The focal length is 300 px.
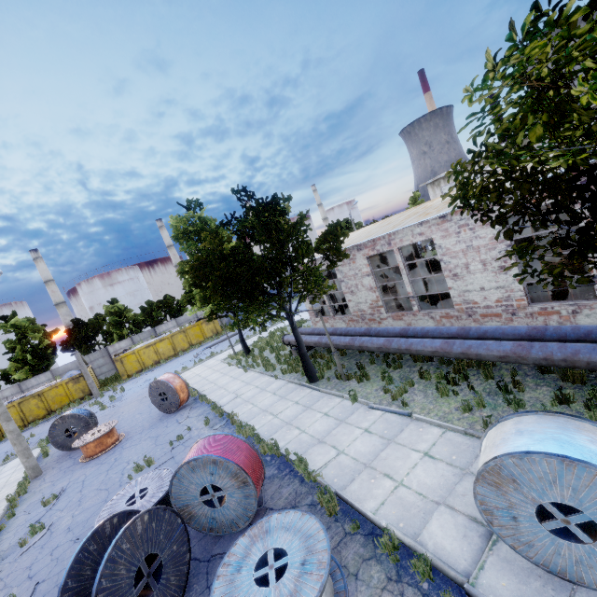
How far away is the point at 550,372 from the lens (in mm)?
8172

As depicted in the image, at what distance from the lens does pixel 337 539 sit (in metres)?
5.91

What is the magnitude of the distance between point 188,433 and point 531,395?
12654mm

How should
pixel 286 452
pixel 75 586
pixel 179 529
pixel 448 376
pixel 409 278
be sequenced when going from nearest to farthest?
1. pixel 75 586
2. pixel 179 529
3. pixel 286 452
4. pixel 448 376
5. pixel 409 278

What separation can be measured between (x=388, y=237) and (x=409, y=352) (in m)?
5.53

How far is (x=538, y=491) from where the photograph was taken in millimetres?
3908

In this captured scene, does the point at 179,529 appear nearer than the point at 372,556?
No

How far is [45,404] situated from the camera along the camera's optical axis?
28188 mm

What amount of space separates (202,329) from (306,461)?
30.7m

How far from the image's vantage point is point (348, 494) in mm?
6840

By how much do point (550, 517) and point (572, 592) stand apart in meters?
0.88

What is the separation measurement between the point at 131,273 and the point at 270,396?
213ft

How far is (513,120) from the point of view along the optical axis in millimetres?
3289

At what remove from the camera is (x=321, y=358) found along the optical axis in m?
15.7

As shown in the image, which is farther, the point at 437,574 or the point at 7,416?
the point at 7,416

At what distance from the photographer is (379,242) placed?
46.1 feet

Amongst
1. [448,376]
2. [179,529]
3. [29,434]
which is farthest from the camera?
[29,434]

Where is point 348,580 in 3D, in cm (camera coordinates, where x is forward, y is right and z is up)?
(512, 86, -484)

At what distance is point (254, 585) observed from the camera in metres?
4.74

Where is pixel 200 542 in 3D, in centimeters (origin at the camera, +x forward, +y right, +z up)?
(712, -235, -582)

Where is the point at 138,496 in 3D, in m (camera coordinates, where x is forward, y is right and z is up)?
(8.35, -4.48, -5.55)

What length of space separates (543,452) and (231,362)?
2045 cm

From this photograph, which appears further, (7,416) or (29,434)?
(29,434)
